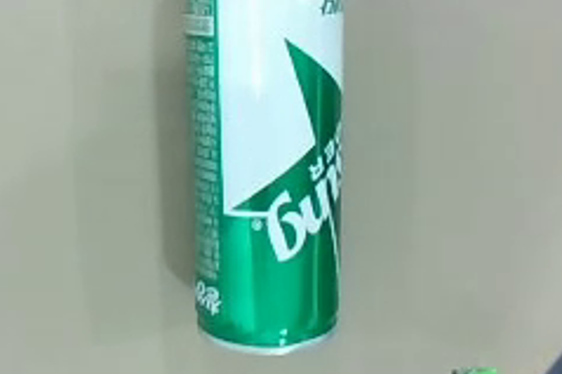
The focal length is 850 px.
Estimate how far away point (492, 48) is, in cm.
34.1
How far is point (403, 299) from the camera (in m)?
0.356
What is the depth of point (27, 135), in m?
0.295
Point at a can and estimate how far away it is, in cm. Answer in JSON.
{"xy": [264, 12], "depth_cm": 26.0}
